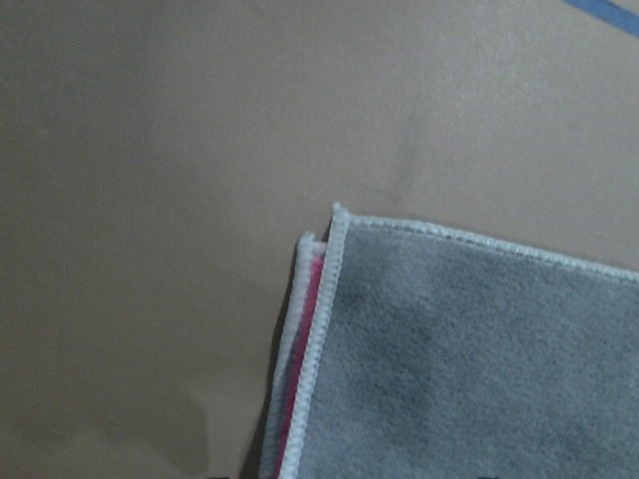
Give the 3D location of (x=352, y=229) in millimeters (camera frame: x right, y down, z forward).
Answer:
(13, -5, 178)

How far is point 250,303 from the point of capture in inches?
6.72

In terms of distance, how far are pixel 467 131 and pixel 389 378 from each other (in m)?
0.10

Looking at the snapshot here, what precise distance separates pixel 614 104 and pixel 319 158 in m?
0.13

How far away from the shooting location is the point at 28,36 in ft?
0.54

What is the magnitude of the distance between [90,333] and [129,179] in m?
0.06

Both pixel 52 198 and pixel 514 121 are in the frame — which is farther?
pixel 514 121

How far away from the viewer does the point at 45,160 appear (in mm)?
162

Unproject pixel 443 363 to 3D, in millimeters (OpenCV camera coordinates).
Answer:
(48, 47, 179)

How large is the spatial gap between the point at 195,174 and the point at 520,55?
14.3 centimetres

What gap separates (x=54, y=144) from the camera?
0.16m

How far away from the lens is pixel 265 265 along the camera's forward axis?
0.17m

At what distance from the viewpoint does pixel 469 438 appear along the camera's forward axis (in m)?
0.18

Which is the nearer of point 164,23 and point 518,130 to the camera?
point 164,23

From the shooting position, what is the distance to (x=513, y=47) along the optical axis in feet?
0.64

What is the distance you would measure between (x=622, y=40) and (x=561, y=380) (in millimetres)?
152

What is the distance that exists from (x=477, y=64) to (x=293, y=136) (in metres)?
0.08

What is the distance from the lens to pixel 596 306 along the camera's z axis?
0.628 feet

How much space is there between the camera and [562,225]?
193 mm

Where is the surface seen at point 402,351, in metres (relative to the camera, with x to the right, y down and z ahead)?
(0.032, 0.042, 0.177)

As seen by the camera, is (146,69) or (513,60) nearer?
(146,69)
